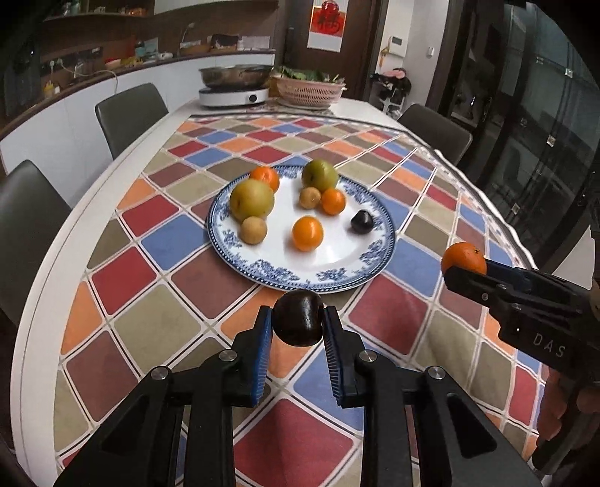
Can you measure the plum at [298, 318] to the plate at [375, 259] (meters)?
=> I get 0.145 meters.
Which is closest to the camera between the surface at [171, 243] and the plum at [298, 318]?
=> It's the plum at [298, 318].
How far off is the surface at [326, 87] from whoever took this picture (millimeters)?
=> Approximately 573 millimeters.
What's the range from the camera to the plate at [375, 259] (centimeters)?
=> Maybe 22.6 centimeters.
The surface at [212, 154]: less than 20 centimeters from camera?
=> No
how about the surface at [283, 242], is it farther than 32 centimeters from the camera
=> No
